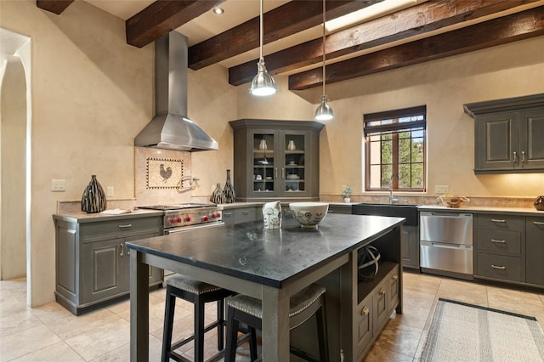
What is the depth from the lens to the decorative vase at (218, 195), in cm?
453.5
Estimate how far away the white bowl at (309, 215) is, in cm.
200.4
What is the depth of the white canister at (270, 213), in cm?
203.1
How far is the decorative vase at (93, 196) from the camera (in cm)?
297.5
